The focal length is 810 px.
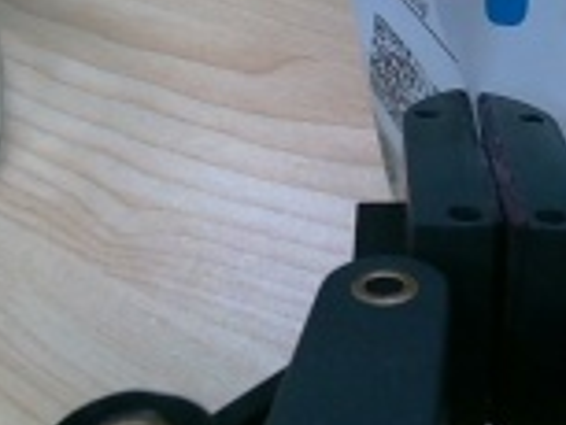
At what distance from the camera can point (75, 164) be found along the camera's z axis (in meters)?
0.223

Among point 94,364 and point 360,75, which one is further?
point 360,75

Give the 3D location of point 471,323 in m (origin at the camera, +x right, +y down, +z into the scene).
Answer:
(0.019, 0.011, 0.081)

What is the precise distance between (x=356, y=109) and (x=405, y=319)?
15.7cm

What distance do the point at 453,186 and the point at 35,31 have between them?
8.18 inches

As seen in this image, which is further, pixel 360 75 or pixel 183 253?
pixel 360 75

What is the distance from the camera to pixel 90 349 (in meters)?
0.188

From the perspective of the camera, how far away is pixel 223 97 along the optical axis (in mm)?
231

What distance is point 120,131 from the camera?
0.229m

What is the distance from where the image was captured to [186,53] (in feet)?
0.805

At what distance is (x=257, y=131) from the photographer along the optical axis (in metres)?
0.221

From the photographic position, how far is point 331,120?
220 mm

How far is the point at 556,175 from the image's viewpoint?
8.4cm

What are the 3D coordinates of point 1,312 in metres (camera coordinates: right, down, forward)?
(-0.063, 0.022, 0.198)

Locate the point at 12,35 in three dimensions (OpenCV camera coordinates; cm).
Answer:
(-8.3, -5.6, 26.2)

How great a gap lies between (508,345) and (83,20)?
214 millimetres

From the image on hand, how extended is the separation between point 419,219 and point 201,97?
0.525ft

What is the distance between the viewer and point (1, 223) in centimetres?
21.4

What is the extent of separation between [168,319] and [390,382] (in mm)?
132

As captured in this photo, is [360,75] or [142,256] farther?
[360,75]
